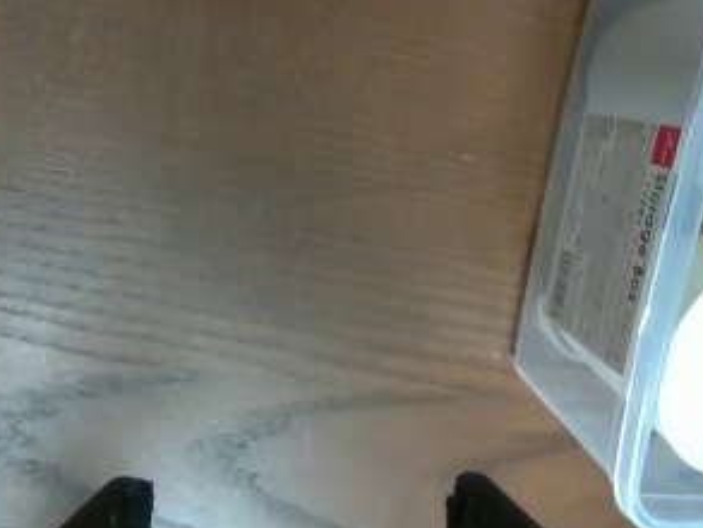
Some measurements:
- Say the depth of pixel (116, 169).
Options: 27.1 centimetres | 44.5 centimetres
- 27.1 centimetres
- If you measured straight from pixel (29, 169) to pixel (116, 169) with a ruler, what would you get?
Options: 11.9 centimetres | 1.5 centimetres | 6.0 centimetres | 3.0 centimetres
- 3.0 centimetres
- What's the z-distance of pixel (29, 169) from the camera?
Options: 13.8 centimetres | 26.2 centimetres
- 26.2 centimetres
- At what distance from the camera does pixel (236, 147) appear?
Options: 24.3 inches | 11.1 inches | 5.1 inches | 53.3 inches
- 11.1 inches
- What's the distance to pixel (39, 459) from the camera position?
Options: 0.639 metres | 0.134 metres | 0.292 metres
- 0.292 metres
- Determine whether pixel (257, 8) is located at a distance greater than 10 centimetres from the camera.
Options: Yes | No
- Yes
